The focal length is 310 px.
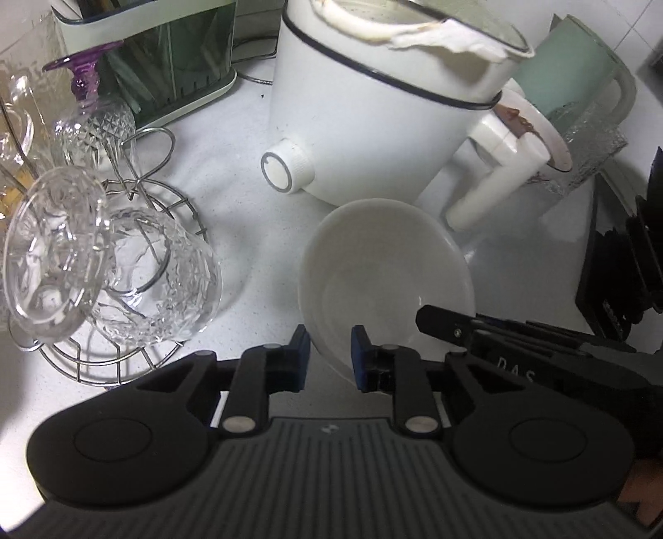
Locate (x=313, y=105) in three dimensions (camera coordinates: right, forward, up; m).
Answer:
(-0.011, 0.175, 0.096)

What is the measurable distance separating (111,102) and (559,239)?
49.1 centimetres

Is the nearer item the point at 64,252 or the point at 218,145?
the point at 64,252

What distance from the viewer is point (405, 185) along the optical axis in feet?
0.76

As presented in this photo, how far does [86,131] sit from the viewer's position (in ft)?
0.42

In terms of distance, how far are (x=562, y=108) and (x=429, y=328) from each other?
1.391 feet

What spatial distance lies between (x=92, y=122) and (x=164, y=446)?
0.19 metres

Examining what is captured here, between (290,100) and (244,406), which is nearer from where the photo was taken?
(244,406)

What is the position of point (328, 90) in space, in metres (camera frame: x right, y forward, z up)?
(-0.002, 0.159, 0.098)

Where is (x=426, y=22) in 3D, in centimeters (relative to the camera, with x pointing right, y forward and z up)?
(4.3, 10.5, 10.8)

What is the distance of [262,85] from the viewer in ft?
1.00

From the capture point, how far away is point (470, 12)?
110mm

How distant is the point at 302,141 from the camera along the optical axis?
0.20 meters

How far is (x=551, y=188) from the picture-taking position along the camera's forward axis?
0.36 metres

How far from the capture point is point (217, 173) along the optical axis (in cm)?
24.2

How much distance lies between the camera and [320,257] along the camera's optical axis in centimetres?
18.3

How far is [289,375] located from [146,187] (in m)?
0.20

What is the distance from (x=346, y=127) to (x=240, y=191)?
10.8 centimetres

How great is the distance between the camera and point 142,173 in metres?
0.22

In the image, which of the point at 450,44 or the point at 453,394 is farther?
the point at 450,44

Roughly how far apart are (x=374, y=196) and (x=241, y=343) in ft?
0.48

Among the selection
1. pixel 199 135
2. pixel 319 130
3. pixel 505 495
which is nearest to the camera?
pixel 505 495

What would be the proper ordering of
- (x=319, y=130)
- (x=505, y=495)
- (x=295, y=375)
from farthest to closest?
(x=319, y=130), (x=295, y=375), (x=505, y=495)
